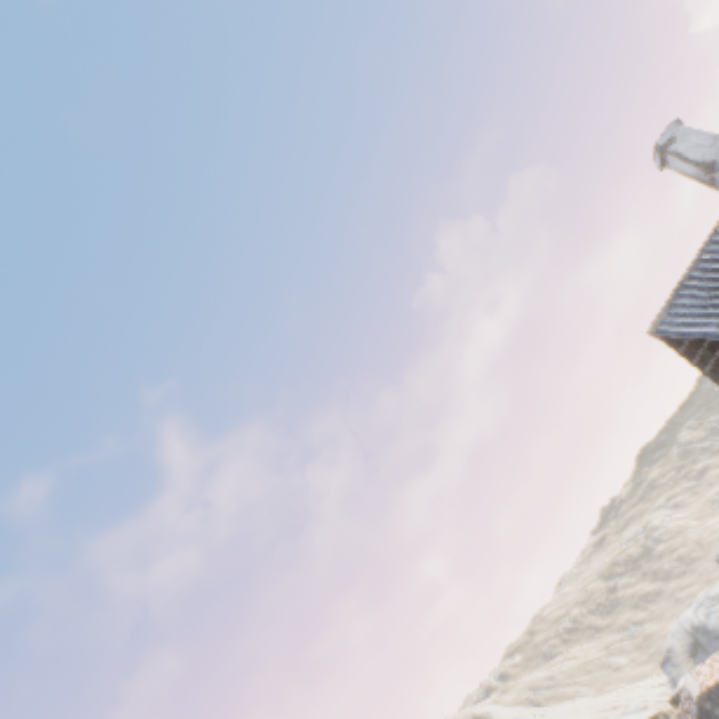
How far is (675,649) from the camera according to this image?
4649cm

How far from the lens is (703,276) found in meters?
16.9

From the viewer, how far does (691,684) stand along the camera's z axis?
27.7m

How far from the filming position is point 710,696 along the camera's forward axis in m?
23.6

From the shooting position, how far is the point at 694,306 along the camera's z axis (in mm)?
16649
